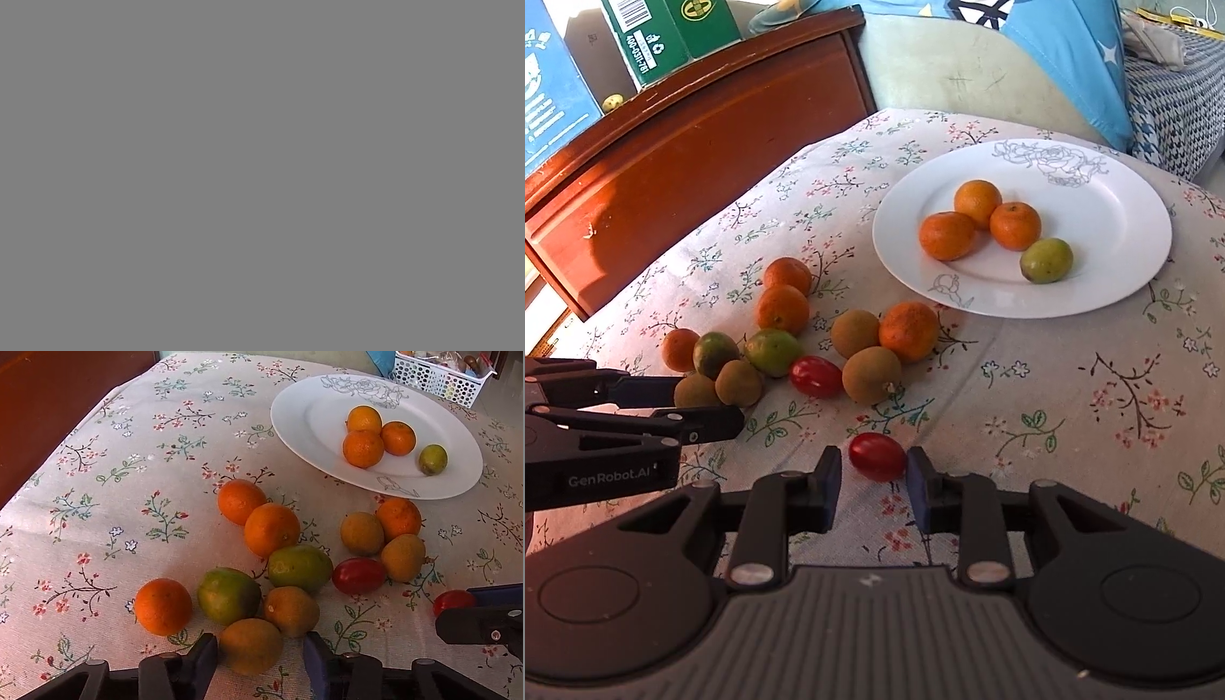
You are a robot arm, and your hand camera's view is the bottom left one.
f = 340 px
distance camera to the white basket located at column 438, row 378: 1.001 meters
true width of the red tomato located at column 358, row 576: 0.021 meters
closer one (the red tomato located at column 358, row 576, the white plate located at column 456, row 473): The red tomato
